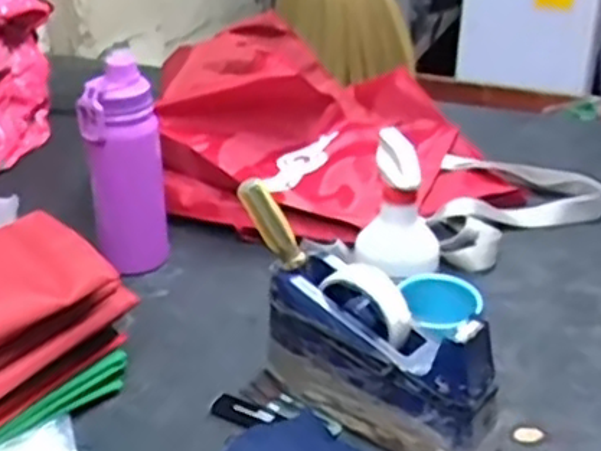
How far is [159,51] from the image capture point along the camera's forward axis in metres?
1.92

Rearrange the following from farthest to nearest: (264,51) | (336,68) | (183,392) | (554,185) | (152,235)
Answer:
(336,68), (264,51), (554,185), (152,235), (183,392)

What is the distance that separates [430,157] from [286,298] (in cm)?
50.6

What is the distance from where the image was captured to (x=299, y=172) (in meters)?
1.08

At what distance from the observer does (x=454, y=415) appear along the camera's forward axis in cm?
62.7

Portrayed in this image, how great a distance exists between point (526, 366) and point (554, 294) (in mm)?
140

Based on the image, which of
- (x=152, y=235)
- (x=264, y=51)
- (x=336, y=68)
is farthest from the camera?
(x=336, y=68)

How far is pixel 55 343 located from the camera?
67.5 centimetres

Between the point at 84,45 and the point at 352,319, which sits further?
the point at 84,45

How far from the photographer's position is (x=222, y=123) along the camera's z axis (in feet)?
3.95

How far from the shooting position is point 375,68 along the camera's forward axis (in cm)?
202.6

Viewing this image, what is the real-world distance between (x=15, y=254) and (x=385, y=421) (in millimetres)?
329

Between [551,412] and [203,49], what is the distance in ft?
2.53

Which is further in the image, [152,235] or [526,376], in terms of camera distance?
[152,235]

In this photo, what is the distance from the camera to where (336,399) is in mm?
696

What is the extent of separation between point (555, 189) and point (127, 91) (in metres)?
0.56

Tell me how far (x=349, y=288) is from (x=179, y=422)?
190mm

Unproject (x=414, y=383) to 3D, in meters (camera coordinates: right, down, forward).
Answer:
(0.085, 0.120, 0.640)

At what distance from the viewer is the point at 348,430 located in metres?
0.69

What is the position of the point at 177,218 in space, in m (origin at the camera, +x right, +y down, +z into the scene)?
(-0.149, -0.009, 0.994)

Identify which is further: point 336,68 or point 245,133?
point 336,68

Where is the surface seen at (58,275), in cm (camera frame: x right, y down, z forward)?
(-19.6, 4.1, 65.5)

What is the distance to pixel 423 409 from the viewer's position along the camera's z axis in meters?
0.64
